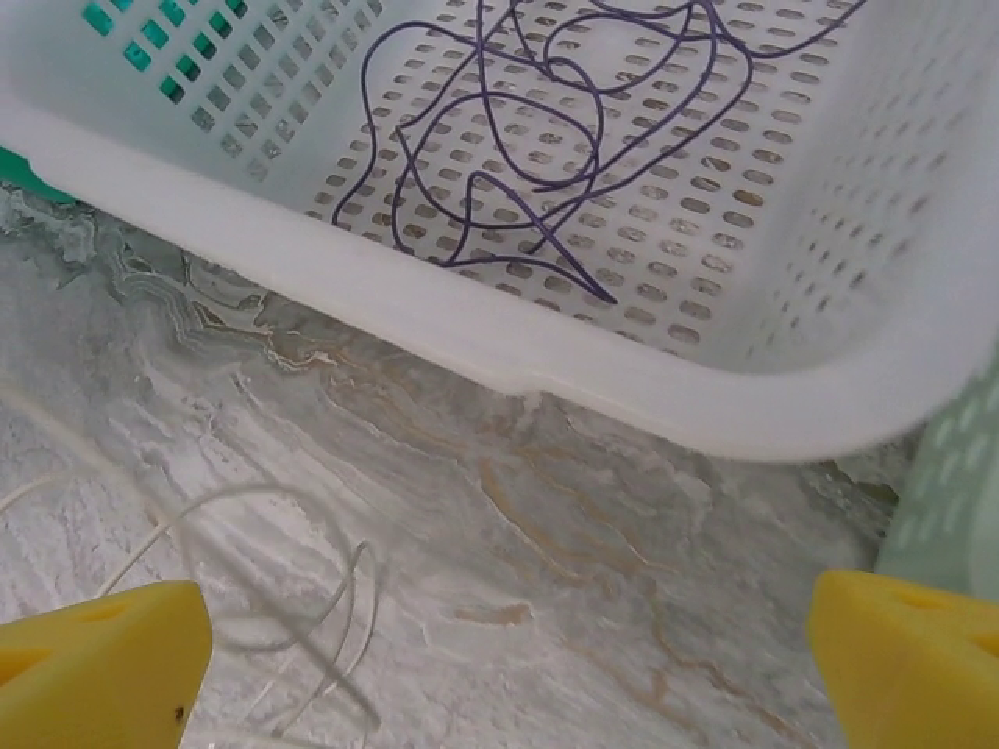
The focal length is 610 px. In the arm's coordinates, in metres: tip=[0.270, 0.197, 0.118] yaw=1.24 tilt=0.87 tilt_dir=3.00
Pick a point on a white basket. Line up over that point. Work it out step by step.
White basket: pixel (809, 256)
Spot straight below the gripper: (580, 621)
Error right in the picture: about 0.075 m
Error up in the picture: about 0.092 m
Picture right, in the arm's axes = (cos(yaw), sin(yaw)) = (cos(1.24), sin(1.24)) = (0.325, 0.946)
Picture up, in the arm's axes = (-sin(yaw), cos(yaw)) = (-0.946, 0.325)
Move = error right * picture right + error up * picture up = 0.075 * (0.325, 0.946) + 0.092 * (-0.946, 0.325) = (-0.063, 0.101) m
New position = tip + move = (0.270, 0.197) + (-0.063, 0.101) = (0.207, 0.298) m
Distance to move = sqrt((-0.063)^2 + 0.101^2) = 0.119 m
Lined up before moving (within 0.02 m)? 0.119 >= 0.02, so no
